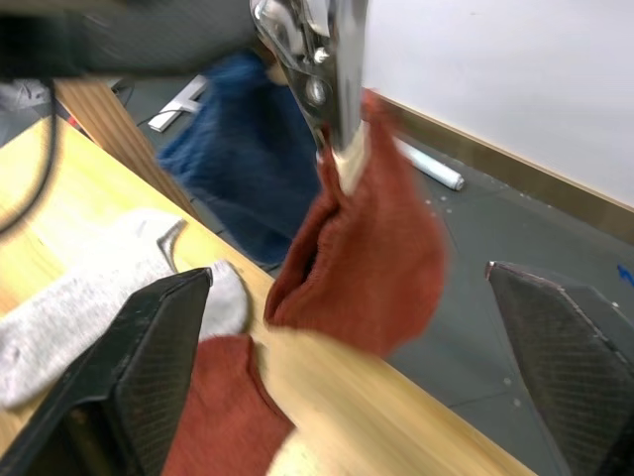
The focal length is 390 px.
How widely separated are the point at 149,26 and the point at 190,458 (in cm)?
25.0

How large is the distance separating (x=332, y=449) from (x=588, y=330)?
219 mm

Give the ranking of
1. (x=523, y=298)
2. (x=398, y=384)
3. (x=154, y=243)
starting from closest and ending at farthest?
(x=523, y=298), (x=398, y=384), (x=154, y=243)

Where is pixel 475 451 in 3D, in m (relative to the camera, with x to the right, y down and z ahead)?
(0.097, 0.130, 0.234)

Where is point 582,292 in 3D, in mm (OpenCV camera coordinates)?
(53, 11, 75)

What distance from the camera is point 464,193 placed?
110.6 cm

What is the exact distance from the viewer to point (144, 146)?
473mm

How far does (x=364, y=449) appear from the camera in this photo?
0.244m

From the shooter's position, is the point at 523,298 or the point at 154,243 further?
the point at 154,243

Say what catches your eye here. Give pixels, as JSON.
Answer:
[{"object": "blue sock", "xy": [248, 169]}, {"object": "clipped rust sock", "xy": [371, 238]}]

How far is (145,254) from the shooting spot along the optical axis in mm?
332

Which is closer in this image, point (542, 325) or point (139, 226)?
point (542, 325)

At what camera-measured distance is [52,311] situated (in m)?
0.312

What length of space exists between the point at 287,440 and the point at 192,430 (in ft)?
0.211

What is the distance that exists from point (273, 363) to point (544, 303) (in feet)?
0.742

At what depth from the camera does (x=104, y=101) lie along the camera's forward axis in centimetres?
41.7

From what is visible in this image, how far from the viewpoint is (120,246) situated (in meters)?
0.341

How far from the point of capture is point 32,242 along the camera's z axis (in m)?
0.361
